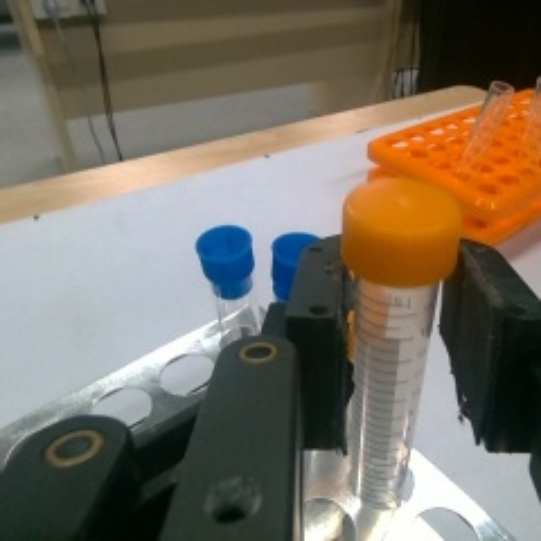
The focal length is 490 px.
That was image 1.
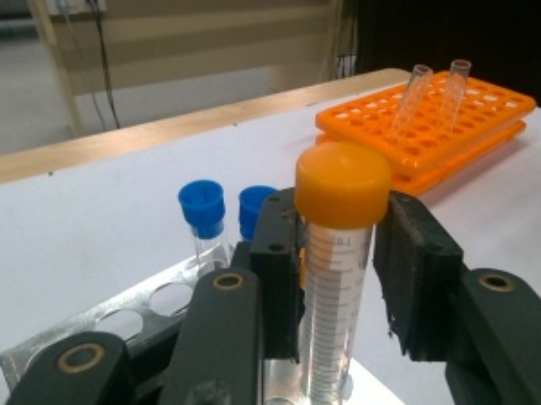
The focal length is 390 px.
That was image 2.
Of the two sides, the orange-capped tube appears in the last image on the right.
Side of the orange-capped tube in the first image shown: right.
